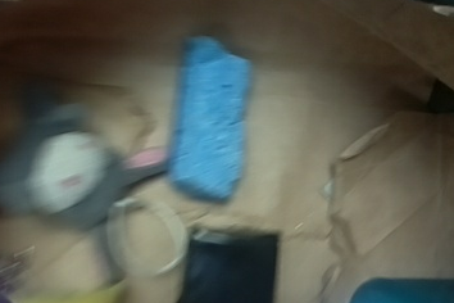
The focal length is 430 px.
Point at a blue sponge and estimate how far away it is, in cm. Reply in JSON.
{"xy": [214, 78], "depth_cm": 19.1}
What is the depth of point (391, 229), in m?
0.202
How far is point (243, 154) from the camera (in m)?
0.209
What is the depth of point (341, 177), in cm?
20.5
